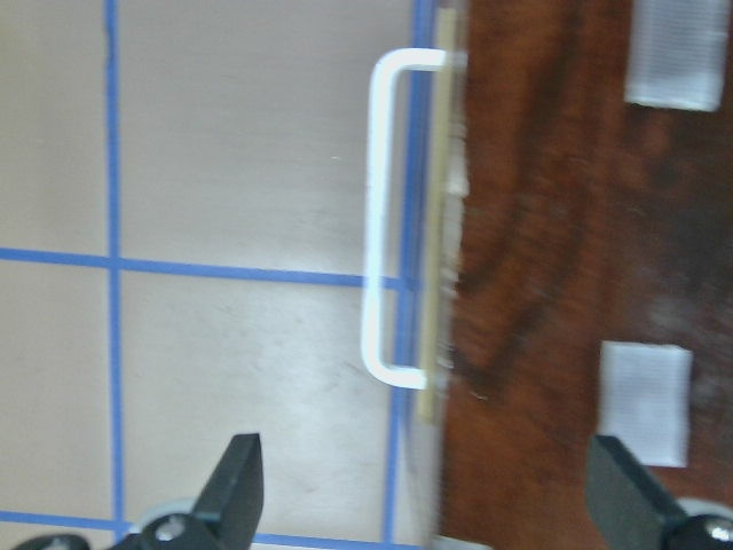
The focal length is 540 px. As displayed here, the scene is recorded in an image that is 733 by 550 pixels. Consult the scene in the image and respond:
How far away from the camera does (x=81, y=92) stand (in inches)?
16.89

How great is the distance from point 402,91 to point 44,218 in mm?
315

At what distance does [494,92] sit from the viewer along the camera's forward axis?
0.215m

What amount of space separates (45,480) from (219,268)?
259mm

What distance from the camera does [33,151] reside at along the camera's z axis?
0.437 meters

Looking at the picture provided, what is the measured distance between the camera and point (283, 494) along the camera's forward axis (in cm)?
48.2

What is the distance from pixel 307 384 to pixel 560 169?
310mm

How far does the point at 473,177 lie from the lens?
220 millimetres

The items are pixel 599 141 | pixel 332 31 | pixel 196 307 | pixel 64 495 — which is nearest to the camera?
pixel 599 141

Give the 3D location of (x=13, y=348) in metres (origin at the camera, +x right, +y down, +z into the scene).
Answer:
(-0.316, 0.065, 0.465)

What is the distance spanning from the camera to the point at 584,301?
0.742ft

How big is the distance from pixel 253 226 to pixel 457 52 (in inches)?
10.63

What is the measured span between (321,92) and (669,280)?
29.8cm

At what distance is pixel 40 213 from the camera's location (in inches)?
17.55

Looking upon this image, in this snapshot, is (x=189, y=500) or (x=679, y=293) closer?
(x=679, y=293)

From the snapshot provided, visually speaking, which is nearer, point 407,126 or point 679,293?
point 679,293

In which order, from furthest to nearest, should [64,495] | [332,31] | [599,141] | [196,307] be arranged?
[64,495] > [196,307] > [332,31] > [599,141]

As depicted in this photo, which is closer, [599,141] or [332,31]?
[599,141]

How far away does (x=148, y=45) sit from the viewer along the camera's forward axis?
0.422m

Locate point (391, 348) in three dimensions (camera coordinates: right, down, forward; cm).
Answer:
(1.3, 6.5, 46.1)

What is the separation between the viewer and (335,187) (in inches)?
17.13

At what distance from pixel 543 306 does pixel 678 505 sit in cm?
12.6

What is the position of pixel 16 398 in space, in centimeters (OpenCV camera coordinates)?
(-31.8, 11.0, 47.2)
